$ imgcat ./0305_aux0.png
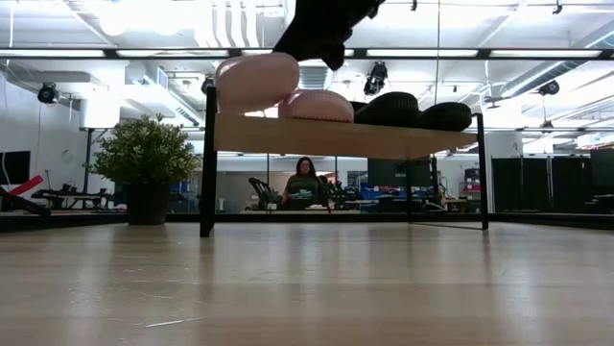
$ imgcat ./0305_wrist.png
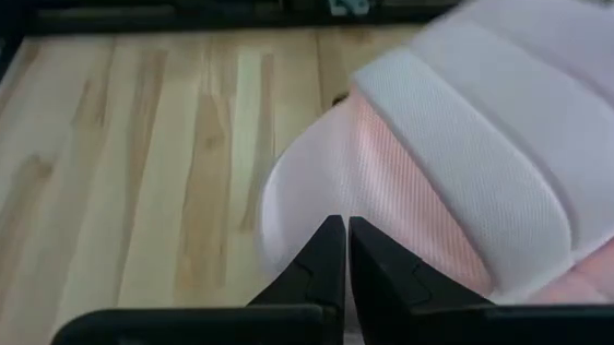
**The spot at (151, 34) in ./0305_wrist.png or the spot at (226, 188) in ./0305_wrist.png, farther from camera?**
The spot at (151, 34) in ./0305_wrist.png

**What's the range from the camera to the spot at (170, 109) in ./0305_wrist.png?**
15.9 inches

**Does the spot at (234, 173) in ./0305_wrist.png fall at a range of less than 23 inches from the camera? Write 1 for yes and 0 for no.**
1

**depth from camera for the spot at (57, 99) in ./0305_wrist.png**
16.2 inches

